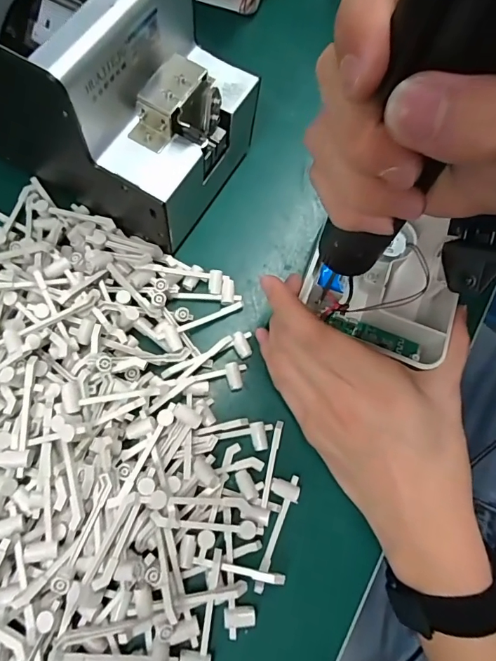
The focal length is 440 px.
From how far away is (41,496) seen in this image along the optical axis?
0.263 m

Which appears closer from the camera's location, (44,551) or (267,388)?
(44,551)

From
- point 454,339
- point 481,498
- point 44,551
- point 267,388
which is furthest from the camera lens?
point 481,498

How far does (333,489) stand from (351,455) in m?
0.039

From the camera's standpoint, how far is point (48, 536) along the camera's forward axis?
0.858 feet

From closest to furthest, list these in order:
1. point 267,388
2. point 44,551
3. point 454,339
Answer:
point 44,551
point 454,339
point 267,388

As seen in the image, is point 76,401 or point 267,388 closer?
point 76,401

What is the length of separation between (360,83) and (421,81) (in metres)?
0.017

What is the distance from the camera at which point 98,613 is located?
0.267 meters

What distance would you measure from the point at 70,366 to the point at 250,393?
126 mm

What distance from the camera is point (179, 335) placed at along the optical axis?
0.314 m

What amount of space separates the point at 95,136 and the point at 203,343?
0.531 ft

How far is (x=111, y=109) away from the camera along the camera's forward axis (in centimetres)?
27.2

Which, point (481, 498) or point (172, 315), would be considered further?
point (481, 498)

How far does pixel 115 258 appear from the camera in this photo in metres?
0.319

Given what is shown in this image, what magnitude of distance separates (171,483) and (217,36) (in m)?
0.409

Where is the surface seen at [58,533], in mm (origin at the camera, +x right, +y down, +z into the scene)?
(-115, 120, 267)

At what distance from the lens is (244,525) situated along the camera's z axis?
284mm

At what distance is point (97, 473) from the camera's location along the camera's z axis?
266 mm

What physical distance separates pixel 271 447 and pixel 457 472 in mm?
112

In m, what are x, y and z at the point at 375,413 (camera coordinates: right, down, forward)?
(0.070, 0.045, 0.256)

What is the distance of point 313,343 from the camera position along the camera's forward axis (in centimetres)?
26.3

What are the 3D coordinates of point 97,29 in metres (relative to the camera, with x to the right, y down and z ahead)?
(-0.082, -0.162, 0.218)
